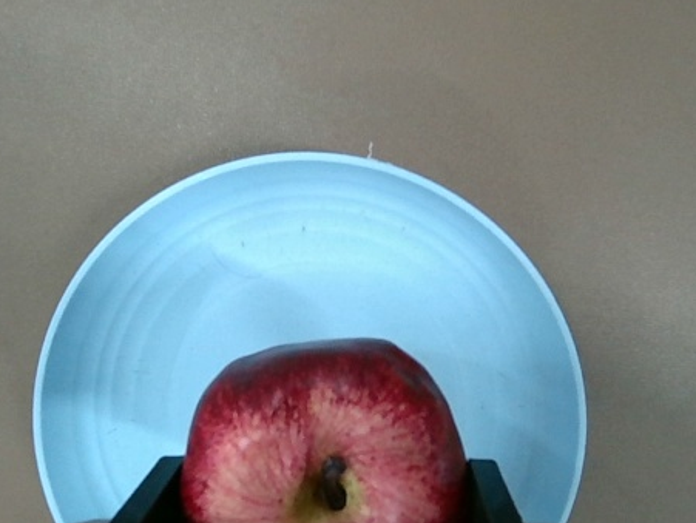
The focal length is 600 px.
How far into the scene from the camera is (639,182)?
22.8cm

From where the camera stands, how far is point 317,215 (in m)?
0.22

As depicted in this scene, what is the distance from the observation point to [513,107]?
0.745 feet

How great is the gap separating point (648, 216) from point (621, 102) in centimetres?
4.5

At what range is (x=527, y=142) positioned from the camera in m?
0.23

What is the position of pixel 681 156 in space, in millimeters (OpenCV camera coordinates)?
(129, -41, 227)

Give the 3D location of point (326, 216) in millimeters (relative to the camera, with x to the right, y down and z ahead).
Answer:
(-8, -16, 223)

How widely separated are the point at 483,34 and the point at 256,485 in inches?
7.04

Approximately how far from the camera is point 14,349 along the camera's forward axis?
24.0 cm

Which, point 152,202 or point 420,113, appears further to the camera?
point 420,113

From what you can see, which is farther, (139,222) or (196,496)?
(139,222)

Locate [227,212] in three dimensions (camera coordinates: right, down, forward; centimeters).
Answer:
(-4.4, -1.8, 22.0)

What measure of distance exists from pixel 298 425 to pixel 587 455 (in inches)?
6.16

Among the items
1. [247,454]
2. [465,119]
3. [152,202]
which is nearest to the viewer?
[247,454]

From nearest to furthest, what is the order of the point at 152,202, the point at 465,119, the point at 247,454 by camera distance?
the point at 247,454 < the point at 152,202 < the point at 465,119

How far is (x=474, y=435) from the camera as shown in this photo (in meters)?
0.23

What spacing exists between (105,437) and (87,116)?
0.12 m

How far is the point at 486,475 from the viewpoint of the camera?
5.52 inches

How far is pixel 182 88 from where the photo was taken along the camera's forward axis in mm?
229

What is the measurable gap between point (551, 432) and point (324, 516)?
4.59 inches

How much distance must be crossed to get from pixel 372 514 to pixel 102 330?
0.14 metres

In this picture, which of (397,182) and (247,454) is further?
(397,182)

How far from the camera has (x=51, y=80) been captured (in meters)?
0.23
